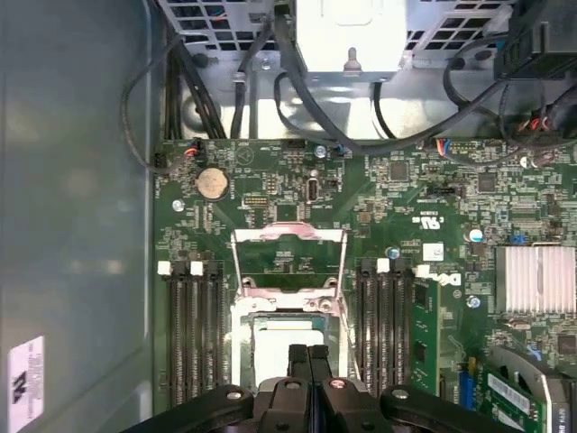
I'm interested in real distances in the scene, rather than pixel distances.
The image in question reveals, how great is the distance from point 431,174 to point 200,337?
0.610ft

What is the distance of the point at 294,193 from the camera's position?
0.237 m

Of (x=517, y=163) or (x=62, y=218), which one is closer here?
(x=62, y=218)

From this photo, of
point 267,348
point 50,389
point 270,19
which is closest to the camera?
point 50,389

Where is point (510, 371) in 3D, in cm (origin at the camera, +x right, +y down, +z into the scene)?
(12.1, 8.1, 19.0)

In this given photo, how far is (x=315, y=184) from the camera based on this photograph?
22.5 centimetres

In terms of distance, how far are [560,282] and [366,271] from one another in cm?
12.5

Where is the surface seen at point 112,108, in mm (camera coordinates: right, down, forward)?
(-92, -59, 187)

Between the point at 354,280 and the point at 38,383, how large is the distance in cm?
17.2

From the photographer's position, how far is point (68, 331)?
151mm

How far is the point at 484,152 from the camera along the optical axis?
23.5 cm

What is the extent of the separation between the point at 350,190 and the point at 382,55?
3.80 inches

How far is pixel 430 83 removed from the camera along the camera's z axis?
250mm

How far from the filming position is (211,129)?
0.814 ft

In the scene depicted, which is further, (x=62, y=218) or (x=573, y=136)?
(x=573, y=136)

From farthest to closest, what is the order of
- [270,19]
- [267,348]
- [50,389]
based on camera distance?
[267,348]
[270,19]
[50,389]

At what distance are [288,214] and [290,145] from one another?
4.5 cm

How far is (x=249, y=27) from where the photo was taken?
0.709 feet

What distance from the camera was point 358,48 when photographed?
0.155 metres

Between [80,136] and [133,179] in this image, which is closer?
[80,136]

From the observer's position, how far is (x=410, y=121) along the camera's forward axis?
249 millimetres

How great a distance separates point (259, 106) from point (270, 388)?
19.3 centimetres

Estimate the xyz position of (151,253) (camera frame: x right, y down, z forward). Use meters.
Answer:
(-0.089, 0.022, 0.234)
